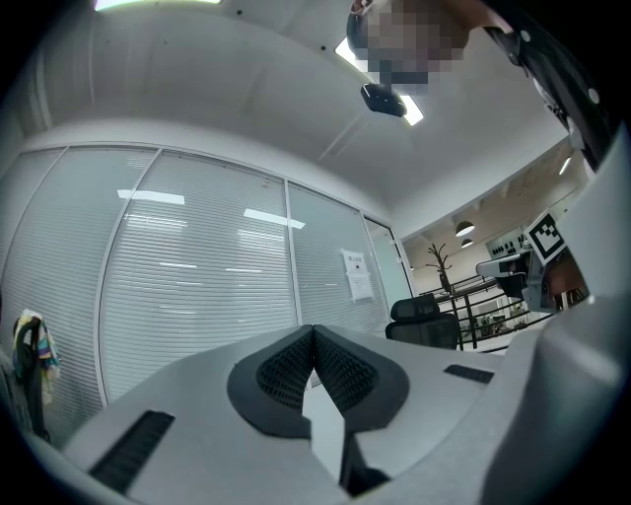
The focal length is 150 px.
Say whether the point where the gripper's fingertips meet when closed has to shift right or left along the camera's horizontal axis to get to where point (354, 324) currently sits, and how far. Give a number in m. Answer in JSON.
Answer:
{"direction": "right", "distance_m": 0.323}

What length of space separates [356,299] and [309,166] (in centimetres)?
151.6

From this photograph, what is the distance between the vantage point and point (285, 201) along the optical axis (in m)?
1.158

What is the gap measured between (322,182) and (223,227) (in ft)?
4.035

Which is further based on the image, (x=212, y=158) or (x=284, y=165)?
(x=284, y=165)

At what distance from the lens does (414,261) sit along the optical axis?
3.828m

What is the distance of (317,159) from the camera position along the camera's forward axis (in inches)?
69.94

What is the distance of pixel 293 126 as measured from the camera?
1624 mm

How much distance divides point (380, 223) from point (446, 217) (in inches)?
41.31

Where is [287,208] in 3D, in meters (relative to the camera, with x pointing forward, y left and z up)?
(1.131, 0.190, 0.349)

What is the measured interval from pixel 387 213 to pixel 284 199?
81.37 inches

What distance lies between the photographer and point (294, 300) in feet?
2.879

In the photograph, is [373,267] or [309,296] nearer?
[309,296]

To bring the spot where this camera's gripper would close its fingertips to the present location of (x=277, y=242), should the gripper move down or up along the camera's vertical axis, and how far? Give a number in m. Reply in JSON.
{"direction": "up", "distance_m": 0.127}

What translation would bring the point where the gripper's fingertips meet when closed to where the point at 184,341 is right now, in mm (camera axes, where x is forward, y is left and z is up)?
(368, 565, -337)

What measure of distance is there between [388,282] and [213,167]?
209.6cm

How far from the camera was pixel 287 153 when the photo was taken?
1462 millimetres

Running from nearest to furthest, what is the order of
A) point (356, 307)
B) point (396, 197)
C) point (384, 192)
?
point (356, 307), point (396, 197), point (384, 192)

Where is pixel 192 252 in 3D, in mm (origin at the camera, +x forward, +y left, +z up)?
(647, 610, 1)

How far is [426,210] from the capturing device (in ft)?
6.513

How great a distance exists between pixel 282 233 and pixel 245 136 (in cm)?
114.2

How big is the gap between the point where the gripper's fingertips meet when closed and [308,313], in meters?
0.850

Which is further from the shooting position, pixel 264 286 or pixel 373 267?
pixel 373 267

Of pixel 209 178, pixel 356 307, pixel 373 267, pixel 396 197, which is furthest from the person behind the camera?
pixel 396 197

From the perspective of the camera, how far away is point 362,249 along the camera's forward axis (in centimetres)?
154.1

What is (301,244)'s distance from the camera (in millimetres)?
1085

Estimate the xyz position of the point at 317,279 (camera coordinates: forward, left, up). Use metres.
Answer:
(1.042, -0.044, -0.188)
